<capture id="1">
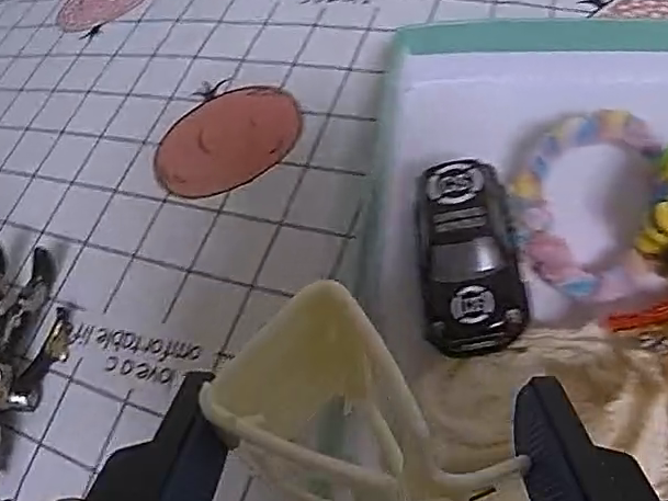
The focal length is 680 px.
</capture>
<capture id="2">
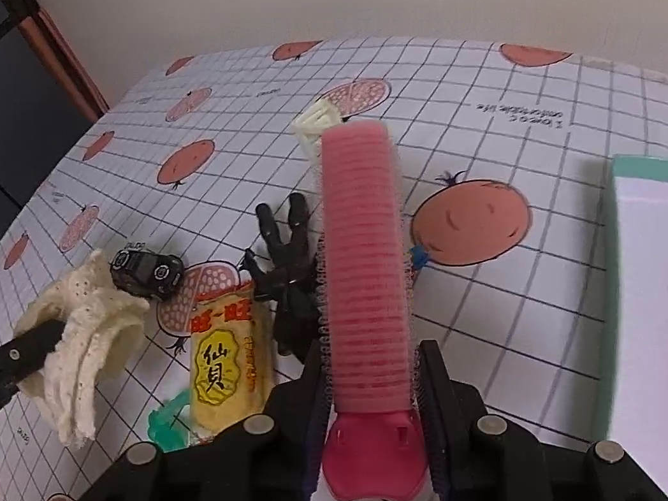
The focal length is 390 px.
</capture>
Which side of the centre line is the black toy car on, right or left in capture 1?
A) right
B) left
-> A)
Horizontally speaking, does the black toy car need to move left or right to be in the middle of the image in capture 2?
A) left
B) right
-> B)
